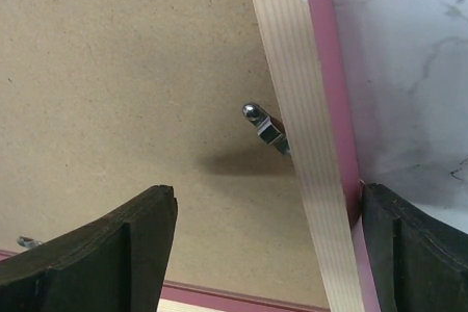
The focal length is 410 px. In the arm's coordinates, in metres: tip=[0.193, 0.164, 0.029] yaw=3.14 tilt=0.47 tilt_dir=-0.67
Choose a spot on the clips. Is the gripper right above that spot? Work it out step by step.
Clips: pixel (267, 126)
Going straight down, the gripper lands at: (279, 175)
Gap right in the picture ~ -0.003 m
Gap up in the picture ~ 0.023 m
Picture right, in the arm's axes = (cos(yaw), sin(yaw)) = (cos(3.14), sin(3.14)) = (-1.000, 0.002)
Picture up, in the arm's axes = (-sin(yaw), cos(yaw)) = (-0.002, -1.000)
Move = gap right * picture right + gap up * picture up = -0.003 * (-1.000, 0.002) + 0.023 * (-0.002, -1.000) = (0.003, -0.023) m
Goal = tip + move = (0.193, 0.164) + (0.003, -0.023) = (0.196, 0.141) m
Length of the move = sqrt(0.003**2 + (-0.023)**2) = 0.023 m
Lined up (within 0.02 m)? 0.023 >= 0.02, so no
